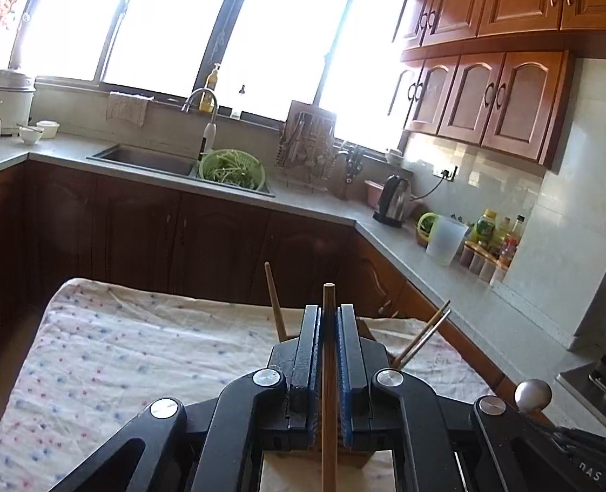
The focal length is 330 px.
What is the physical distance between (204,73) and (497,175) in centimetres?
163.3

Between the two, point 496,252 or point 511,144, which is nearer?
point 511,144

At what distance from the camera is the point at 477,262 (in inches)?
44.77

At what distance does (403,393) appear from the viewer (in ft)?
0.237

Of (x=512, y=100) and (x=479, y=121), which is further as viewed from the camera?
(x=479, y=121)

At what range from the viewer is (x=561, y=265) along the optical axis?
2.535ft

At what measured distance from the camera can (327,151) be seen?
1.641 metres

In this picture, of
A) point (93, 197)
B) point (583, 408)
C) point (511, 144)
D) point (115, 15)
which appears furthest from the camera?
point (115, 15)

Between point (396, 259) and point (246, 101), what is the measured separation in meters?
1.285

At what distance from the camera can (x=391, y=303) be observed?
1057 mm

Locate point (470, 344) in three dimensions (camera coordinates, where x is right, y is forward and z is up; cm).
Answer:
(39.8, 70.7, -24.3)

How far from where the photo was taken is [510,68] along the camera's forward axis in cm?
94.6

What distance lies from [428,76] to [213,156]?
1158 millimetres

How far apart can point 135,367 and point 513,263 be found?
3.588 ft

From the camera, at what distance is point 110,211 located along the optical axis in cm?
114.5

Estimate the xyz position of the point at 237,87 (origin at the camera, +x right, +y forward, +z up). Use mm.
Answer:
(-371, 1659, 861)

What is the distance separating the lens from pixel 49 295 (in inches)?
47.25

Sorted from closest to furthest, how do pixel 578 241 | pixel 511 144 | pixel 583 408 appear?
pixel 583 408 < pixel 578 241 < pixel 511 144

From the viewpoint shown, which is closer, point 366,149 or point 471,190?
point 471,190

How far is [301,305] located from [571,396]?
3.863 ft

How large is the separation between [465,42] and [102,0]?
200.0cm

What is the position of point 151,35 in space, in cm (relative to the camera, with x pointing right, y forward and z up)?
(-90.5, 150.5, 119.9)

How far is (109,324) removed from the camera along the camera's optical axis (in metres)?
0.464
